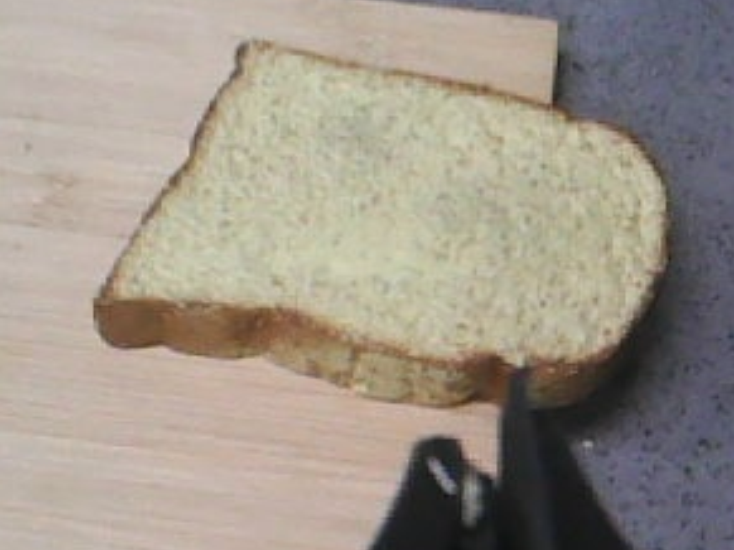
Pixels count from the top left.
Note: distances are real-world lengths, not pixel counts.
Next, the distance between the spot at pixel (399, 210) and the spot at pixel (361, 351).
That's roughly 49 mm.
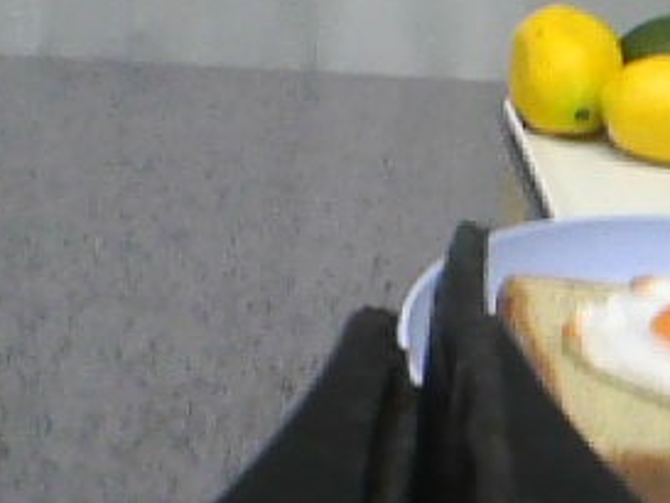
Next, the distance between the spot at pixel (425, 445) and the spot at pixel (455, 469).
That's roughly 17 mm.
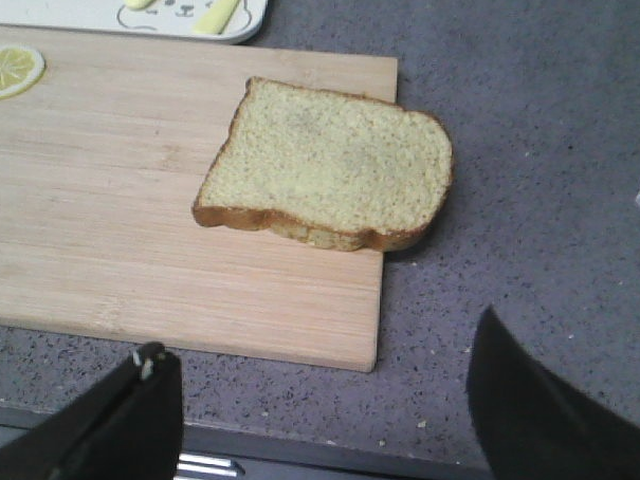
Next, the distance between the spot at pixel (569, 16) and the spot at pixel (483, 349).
That's roughly 436 mm.
